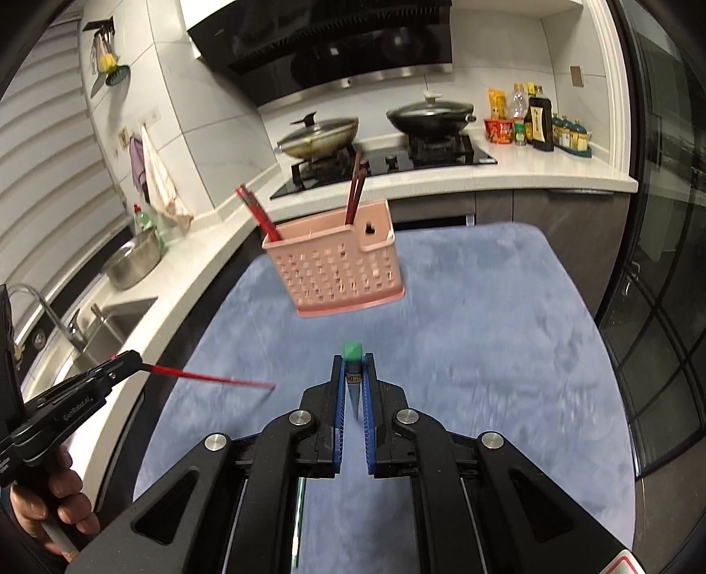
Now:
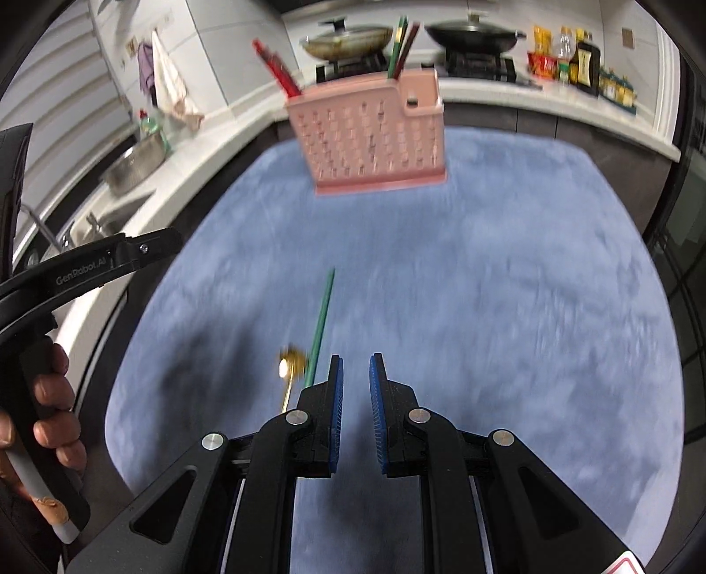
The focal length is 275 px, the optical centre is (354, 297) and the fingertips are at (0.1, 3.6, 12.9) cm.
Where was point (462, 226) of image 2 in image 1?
[415, 340]
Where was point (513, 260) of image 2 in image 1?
[456, 366]
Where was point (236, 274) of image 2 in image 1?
[240, 387]
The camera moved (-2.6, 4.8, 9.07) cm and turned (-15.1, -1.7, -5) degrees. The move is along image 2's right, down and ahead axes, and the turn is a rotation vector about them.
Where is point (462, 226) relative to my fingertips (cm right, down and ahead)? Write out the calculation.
Match in image 1: (415, 340)
Lens distortion: too large to triangulate
Depth by eye: about 28.0 cm
Right of the camera: about 11.9 cm
Down from the camera: about -7.8 cm
From the fingertips = (right, down, depth) - fingertips = (11.9, -7.8, 28.0) - (0.1, 3.6, 12.9) = (11.8, -11.4, 15.1) cm
If I closed now, would that point be between the fingertips? no
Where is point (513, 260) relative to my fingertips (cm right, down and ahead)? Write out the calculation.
Match in image 1: (456, 366)
Lens distortion: too large to triangulate
Depth by eye: about 24.0 cm
Right of the camera: about 15.9 cm
Down from the camera: about -3.7 cm
From the fingertips = (right, down, depth) - fingertips = (15.9, -3.7, 24.0) - (0.1, 3.6, 12.9) = (15.8, -7.3, 11.1) cm
If I closed now, would that point be between the fingertips? no
